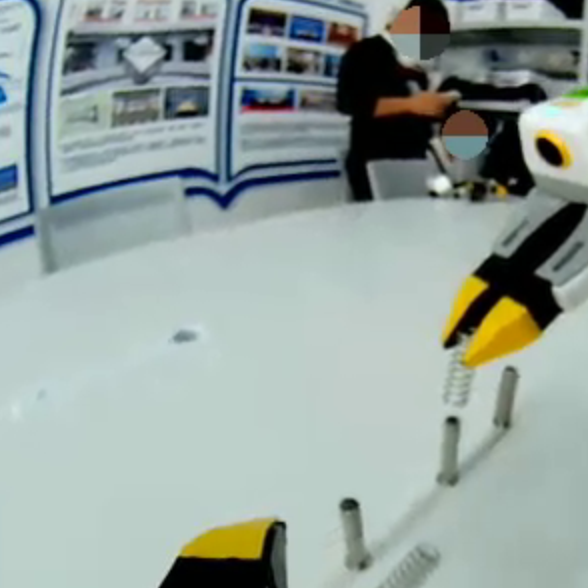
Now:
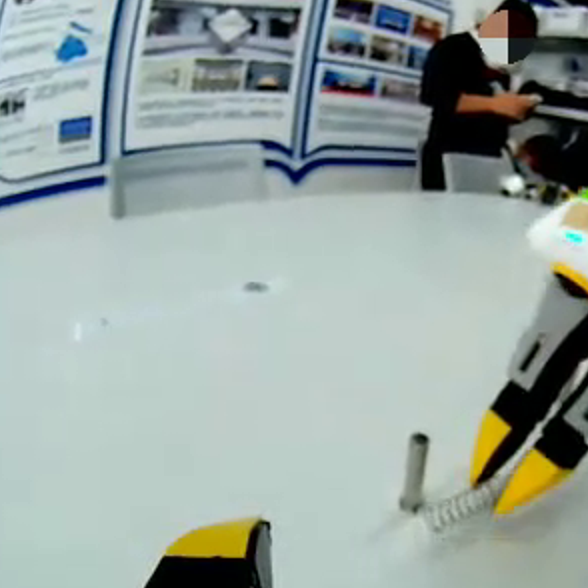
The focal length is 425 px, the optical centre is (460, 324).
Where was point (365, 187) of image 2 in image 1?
[293, 203]
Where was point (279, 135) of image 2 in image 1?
[202, 161]
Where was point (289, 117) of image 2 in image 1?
[210, 141]
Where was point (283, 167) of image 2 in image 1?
[209, 193]
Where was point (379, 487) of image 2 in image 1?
[326, 544]
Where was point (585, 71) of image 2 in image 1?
[504, 60]
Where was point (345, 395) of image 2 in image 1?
[281, 446]
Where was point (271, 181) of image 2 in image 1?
[196, 212]
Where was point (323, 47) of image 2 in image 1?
[238, 65]
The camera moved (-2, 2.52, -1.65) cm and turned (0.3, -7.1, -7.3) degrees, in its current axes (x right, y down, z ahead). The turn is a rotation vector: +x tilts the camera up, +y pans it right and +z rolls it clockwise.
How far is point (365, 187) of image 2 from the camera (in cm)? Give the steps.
In image 1: (293, 203)
Lens distortion: too large to triangulate
Estimated depth ~ 253.6 cm
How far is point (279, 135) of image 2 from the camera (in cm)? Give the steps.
In image 1: (202, 161)
Lens distortion: too large to triangulate
Estimated depth ~ 197.7 cm
